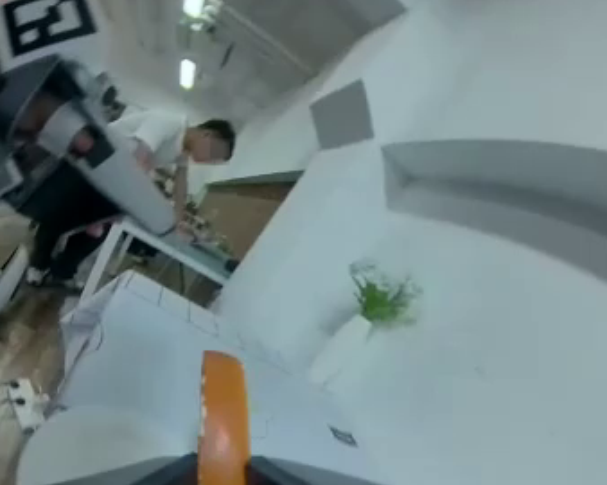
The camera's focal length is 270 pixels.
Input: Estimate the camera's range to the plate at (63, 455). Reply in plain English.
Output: About 10.1 cm from the camera.
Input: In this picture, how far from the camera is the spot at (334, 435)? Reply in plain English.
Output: Maybe 46.3 cm.
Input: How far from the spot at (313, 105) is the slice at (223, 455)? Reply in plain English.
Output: It comes to 137.2 cm.
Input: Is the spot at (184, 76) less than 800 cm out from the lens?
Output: Yes
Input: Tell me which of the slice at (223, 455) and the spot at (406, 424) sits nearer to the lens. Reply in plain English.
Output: The slice at (223, 455) is nearer the lens.
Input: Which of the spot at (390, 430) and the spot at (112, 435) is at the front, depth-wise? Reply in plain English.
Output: The spot at (112, 435) is nearer.
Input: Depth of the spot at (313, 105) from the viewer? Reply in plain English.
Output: Estimated at 125.6 cm.
